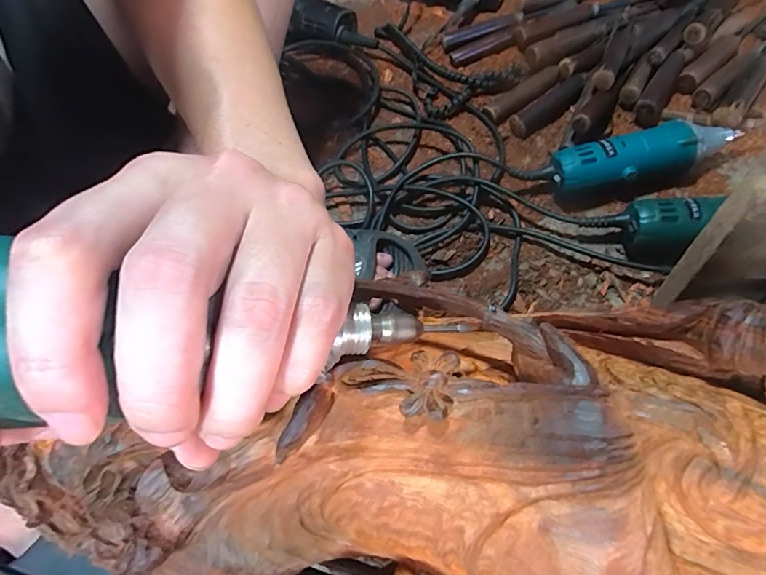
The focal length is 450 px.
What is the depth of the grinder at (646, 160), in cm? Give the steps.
Opposite edges: (552, 177), (739, 130)
True size ≈ 20.7 cm
Size in the image = √((739 − 552)² + (177 − 130)²) = 193 px
Distance = focal length × true size / size in the image = 450 × 20.7 / 193 = 48.3 cm
